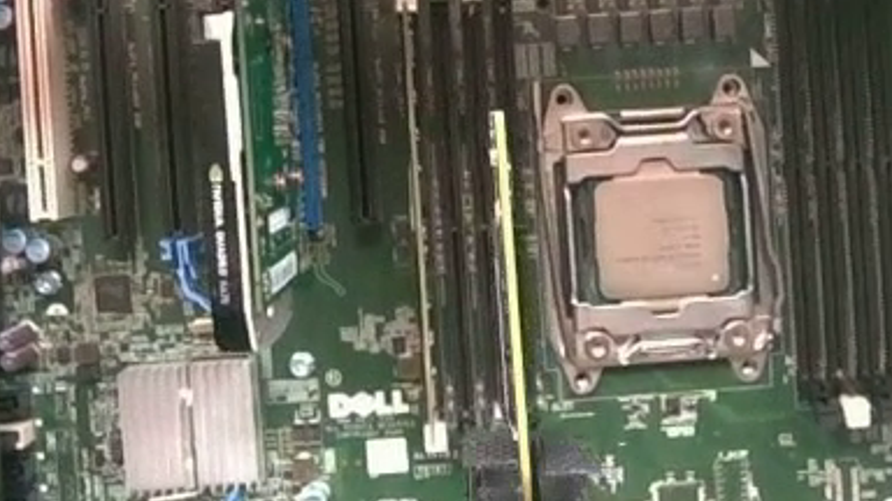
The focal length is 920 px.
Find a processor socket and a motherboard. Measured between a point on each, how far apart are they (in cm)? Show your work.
Processor socket: pixel (653, 205), depth: about 30.0 cm
Motherboard: pixel (449, 158), depth: about 30.3 cm
Offset in the image plane: about 6.8 cm
Depth offset = 30.3 - 30.0 = 0.3 cm
Straight-line distance = sqrt(offset in the image plane^2 + depth offset^2) = sqrt(6.8^2 + 0.3^2) = 6.8 cm
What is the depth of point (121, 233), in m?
0.30
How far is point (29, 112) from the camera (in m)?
0.29
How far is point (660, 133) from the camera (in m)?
0.30
